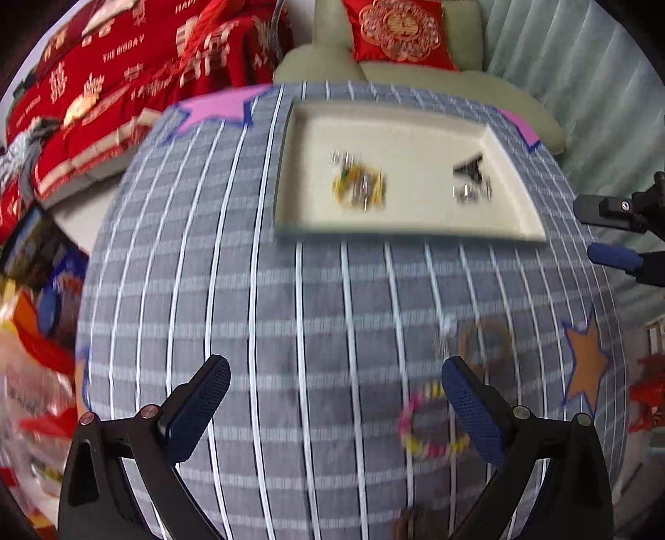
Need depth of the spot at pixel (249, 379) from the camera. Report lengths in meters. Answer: Approximately 0.181m
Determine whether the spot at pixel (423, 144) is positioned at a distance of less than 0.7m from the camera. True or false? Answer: True
